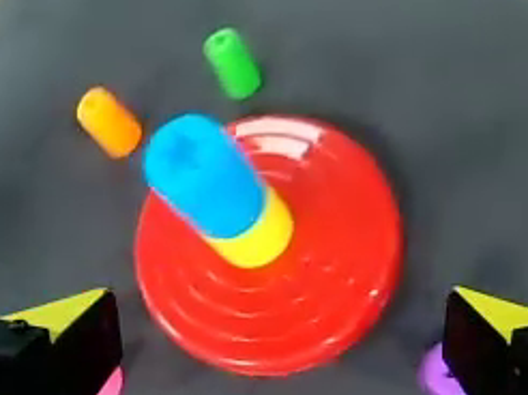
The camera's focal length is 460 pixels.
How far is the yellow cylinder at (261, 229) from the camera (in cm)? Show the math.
Real span ≈ 4.3 cm
Endpoints: (226, 259), (286, 209)
Span in the image = sqrt((286 - 226)^2 + (259 - 209)^2) = 78 px
Distance = focal length * real span / span in the image = 460 * 4.3 / 78 = 25.4 cm
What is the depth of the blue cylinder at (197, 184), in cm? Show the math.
Real span ≈ 3.8 cm
Endpoints: (174, 208), (237, 146)
Span in the image = sqrt((237 - 174)^2 + (208 - 146)^2) = 88 px
Distance = focal length * real span / span in the image = 460 * 3.8 / 88 = 19.9 cm
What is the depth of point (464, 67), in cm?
32.6
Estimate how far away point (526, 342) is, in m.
0.072
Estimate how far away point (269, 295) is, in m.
0.246
